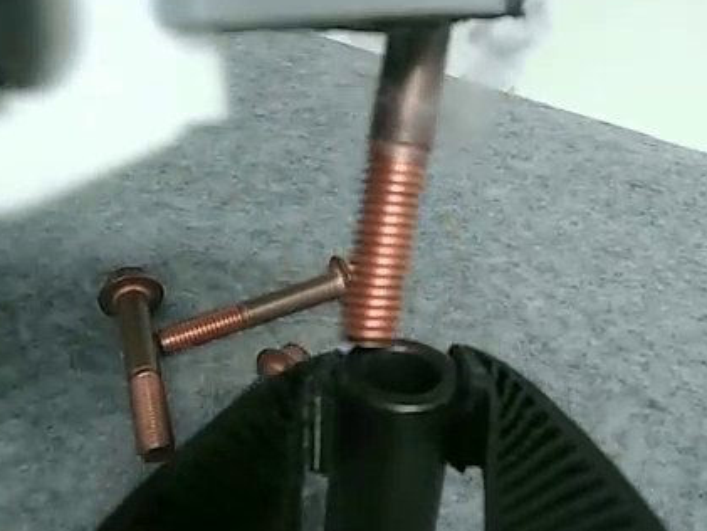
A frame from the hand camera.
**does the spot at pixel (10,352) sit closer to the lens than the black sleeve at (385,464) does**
no

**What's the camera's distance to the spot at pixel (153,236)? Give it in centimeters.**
Maybe 31.4 centimeters.

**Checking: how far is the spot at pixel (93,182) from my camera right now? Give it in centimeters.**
That's 34.5 centimeters.

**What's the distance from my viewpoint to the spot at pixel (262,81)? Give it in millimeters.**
Depth: 446 millimeters.

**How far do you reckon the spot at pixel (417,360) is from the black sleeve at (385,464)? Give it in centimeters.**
That's roughly 1.6 centimeters.

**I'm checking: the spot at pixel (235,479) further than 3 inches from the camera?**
yes

